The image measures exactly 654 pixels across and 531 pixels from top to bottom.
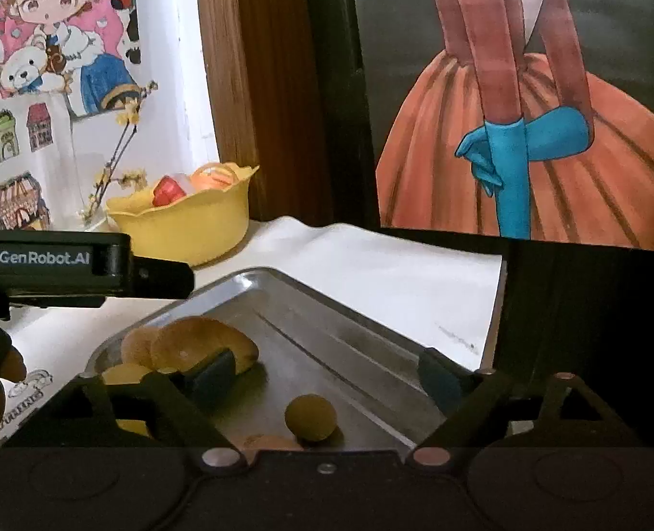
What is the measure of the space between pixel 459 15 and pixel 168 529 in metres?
0.70

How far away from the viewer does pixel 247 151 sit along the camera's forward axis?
0.54 metres

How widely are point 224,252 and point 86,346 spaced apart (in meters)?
0.21

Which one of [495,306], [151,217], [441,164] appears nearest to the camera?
[495,306]

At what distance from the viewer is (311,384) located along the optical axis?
0.756 feet

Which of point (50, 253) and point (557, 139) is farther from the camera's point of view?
point (557, 139)

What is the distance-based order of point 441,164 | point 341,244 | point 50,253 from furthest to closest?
point 441,164 → point 341,244 → point 50,253

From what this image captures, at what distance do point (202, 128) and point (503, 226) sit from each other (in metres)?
0.58

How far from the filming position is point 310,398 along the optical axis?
188mm

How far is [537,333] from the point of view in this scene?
68.2cm

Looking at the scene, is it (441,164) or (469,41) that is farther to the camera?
(441,164)

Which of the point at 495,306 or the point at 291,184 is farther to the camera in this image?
the point at 291,184

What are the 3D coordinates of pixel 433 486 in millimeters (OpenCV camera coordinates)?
(17, 35, 47)

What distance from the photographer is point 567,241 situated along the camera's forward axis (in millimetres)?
578

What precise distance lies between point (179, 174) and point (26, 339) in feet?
0.94

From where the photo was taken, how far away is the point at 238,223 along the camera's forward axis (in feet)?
1.48

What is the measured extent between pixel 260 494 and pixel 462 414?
0.149ft

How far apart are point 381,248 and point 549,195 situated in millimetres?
378

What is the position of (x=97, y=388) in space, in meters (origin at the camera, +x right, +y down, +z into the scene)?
(-0.058, 0.031, 0.074)

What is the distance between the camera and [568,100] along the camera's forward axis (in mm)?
469

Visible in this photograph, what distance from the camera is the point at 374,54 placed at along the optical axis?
58.2 cm

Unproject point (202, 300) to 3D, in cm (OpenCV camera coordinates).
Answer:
(-12.0, 3.4, 33.4)

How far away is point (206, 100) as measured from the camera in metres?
0.53
